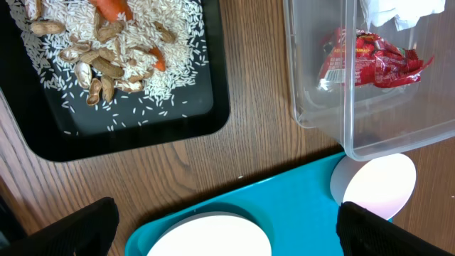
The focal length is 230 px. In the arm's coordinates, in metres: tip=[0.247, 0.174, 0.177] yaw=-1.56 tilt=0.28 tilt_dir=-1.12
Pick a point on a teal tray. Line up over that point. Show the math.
Teal tray: at (286, 203)
Going straight down, the gripper lands at: (186, 106)
Gap right in the image ~ 0.139 m
Gap up in the image ~ -0.156 m
Image right, in the arm's axes = (cos(yaw), sin(yaw)) = (cos(-1.56), sin(-1.56)) = (0.011, -1.000)
Image up, in the arm's axes = (-sin(yaw), cos(yaw)) = (1.000, 0.011)
Move = gap right * image right + gap up * image up = 0.139 * (0.011, -1.000) + (-0.156) * (1.000, 0.011) = (-0.154, -0.141) m
Goal = tip + move = (0.247, 0.174) + (-0.154, -0.141) = (0.093, 0.033) m
Distance to move = sqrt((-0.154)**2 + (-0.141)**2) = 0.209 m
Lined up to begin with (within 0.02 m)? 0.209 >= 0.02, so no
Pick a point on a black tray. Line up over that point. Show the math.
Black tray: at (45, 119)
Going straight down, the gripper lands at: (186, 106)
Gap right in the image ~ -0.140 m
Gap up in the image ~ -0.003 m
Image right, in the arm's axes = (cos(yaw), sin(yaw)) = (cos(-1.56), sin(-1.56)) = (0.011, -1.000)
Image up, in the arm's axes = (-sin(yaw), cos(yaw)) = (1.000, 0.011)
Move = gap right * image right + gap up * image up = -0.140 * (0.011, -1.000) + (-0.003) * (1.000, 0.011) = (-0.005, 0.140) m
Goal = tip + move = (0.247, 0.174) + (-0.005, 0.140) = (0.242, 0.314) m
Distance to move = sqrt((-0.005)**2 + 0.140**2) = 0.140 m
Lined up to begin with (within 0.02 m)? 0.140 >= 0.02, so no
